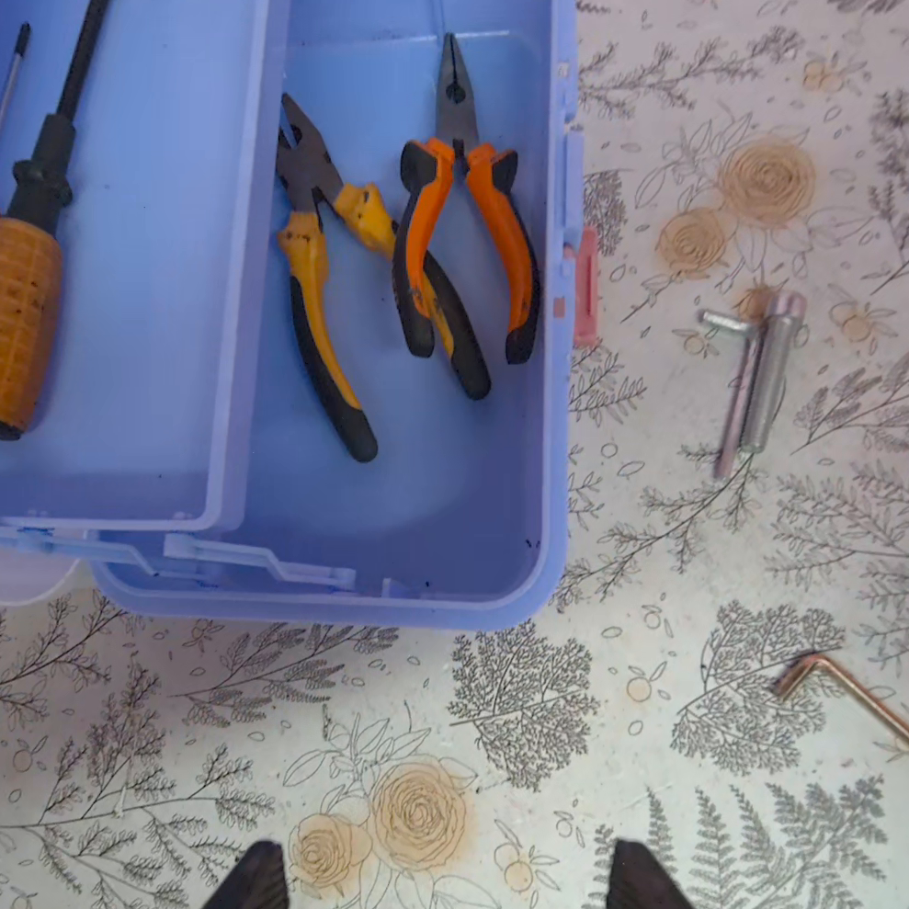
Does the tool kit near (449, 490) fall outside a 8.7 millimeters band around the gripper's pointing axis? (Note: this means strictly more than that distance away.)
True or false?
true
To get to the brass hex key near (890, 720), what vertical direction in the photo does the small silver hex key near (725, 323) need to move in?
down
In terms of the image's left and right, which way does the screwdrivers near (3, 326) go to reach the bolt near (770, 375)?
right
In which vertical direction within the image would the gripper move away from the screwdrivers near (3, 326)?
down
Hey, the gripper's getting a bit close to the small silver hex key near (725, 323) — which way should it scoot sideways to back off?
left
Do the gripper's fingertips sit within 100 millimeters of the pliers near (492, 190), measured in a straight line? True or false?
false
